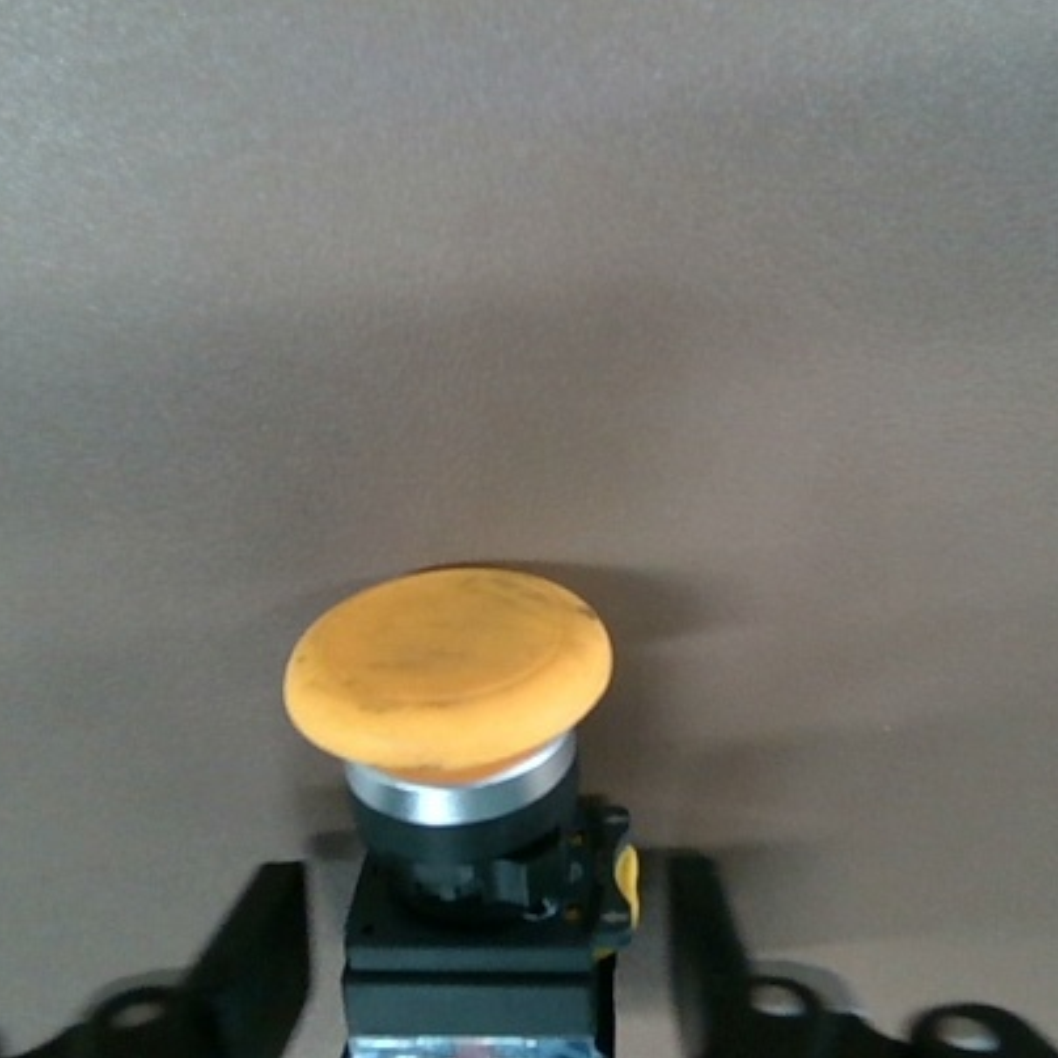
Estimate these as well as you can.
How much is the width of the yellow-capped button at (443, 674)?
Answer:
It measures about 4 centimetres.
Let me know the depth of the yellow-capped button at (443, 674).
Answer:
About 12 centimetres from the camera.
